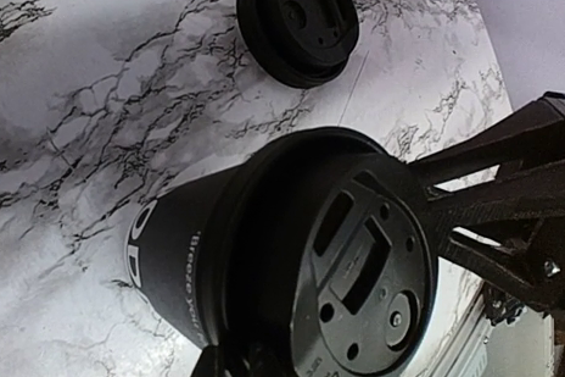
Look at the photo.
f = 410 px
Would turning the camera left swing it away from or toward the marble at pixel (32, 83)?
toward
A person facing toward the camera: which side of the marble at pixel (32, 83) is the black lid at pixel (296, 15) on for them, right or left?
left
